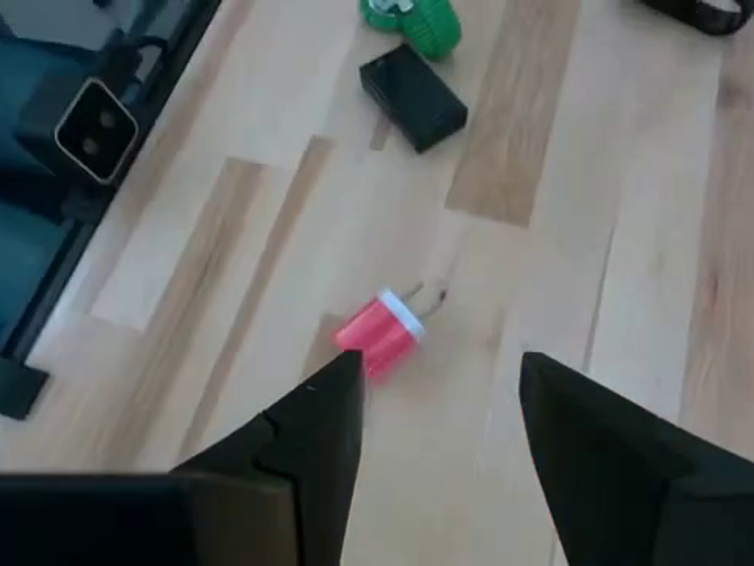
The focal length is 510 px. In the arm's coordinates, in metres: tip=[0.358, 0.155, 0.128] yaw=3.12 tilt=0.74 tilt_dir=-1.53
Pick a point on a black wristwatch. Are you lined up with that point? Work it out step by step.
Black wristwatch: pixel (724, 25)
Going straight down, the gripper lands at: (431, 436)
Gap right in the picture ≈ 0.179 m
Gap up in the picture ≈ 0.232 m
Picture right, in the arm's axes = (cos(yaw), sin(yaw)) = (cos(3.12), sin(3.12)) = (-1.000, 0.022)
Picture up, in the arm's axes = (-sin(yaw), cos(yaw)) = (-0.022, -1.000)
Move = gap right · picture right + gap up · picture up = 0.179 · (-1.000, 0.022) + 0.232 · (-0.022, -1.000) = (-0.184, -0.228) m
Goal = tip + move = (0.358, 0.155) + (-0.184, -0.228) = (0.174, -0.073) m
Length of the move = √((-0.184)² + (-0.228)²) = 0.293 m
Lined up (within 0.02 m)? 0.293 ≥ 0.02, so no
